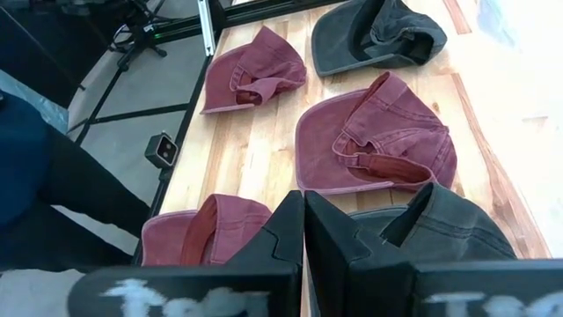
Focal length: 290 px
1. For alignment with the maroon hat near x=374, y=144, what lateral step should the arm take?
Right by 120 mm
2. how far ahead of the gripper tips is the maroon hat near x=374, y=144 along its axis
About 287 mm
